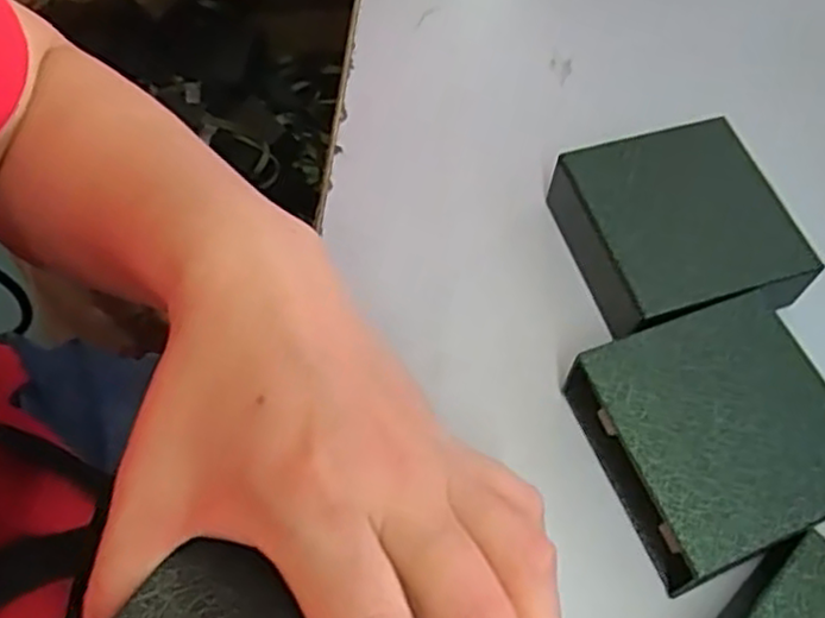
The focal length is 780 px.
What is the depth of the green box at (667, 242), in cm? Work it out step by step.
Opposite edges: (570, 251), (783, 203)
Actual size: about 10.1 cm
Size in pixels = sqrt((783 - 570)^2 + (251 - 203)^2) = 218 px
Distance = focal length * actual size / size in pixels = 780 * 10.1 / 218 = 36.1 cm
